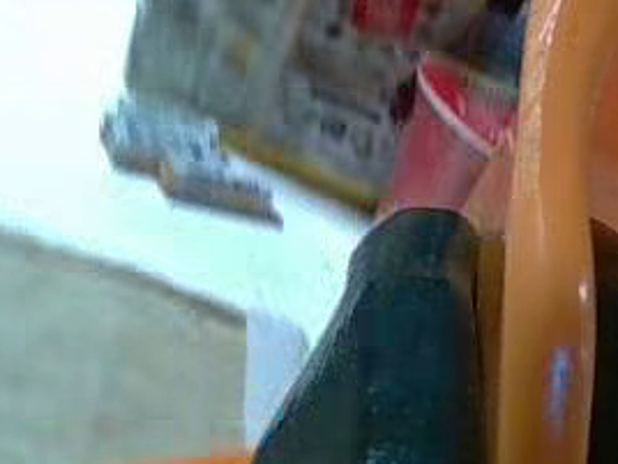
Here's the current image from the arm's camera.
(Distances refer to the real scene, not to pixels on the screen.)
Query: How much is the distance from the spot at pixel (556, 301) to the spot at pixel (194, 1)?
Result: Approximately 38.8 centimetres.
Query: Which is the more faraway one, the spot at pixel (250, 72) or the spot at pixel (577, 271)?
Result: the spot at pixel (250, 72)
Query: what depth is the spot at pixel (194, 1) at
Result: About 42.8 centimetres from the camera.
Query: What distance is the spot at pixel (556, 301) from the camera at?
Result: Roughly 6.2 centimetres.
Query: In this picture, how far from the camera is the spot at pixel (356, 188)?
Result: The camera is 44.6 centimetres from the spot at pixel (356, 188).
Query: The spot at pixel (65, 268) — depth?
Result: It's 32.9 centimetres away.
